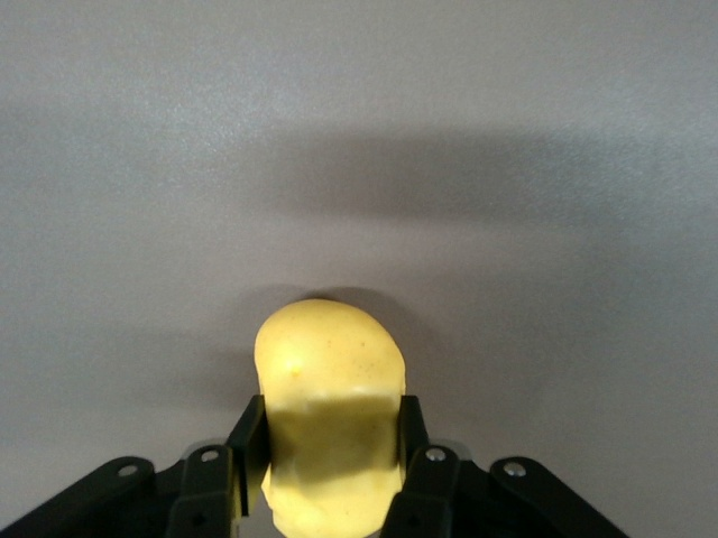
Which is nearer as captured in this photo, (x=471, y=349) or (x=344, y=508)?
(x=344, y=508)

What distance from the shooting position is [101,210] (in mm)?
150

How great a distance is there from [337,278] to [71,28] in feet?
0.383

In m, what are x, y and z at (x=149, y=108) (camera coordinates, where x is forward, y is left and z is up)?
(0.142, 0.070, 0.055)

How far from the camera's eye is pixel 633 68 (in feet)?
0.455

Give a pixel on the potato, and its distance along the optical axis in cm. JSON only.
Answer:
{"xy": [329, 364], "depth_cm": 12.9}

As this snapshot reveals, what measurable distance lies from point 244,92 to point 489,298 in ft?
0.362

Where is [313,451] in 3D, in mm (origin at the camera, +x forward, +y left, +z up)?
(130, 15, -53)

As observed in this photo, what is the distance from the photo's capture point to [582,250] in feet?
0.506

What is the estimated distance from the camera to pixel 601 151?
0.146 meters

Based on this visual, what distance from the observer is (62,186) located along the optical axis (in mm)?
148

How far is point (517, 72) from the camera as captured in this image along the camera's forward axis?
5.47 inches

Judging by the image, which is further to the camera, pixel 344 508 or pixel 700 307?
pixel 700 307

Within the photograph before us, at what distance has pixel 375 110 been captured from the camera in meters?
0.142

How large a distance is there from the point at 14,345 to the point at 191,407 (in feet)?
0.229

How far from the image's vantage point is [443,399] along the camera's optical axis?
0.556ft

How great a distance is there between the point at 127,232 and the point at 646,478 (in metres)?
0.226
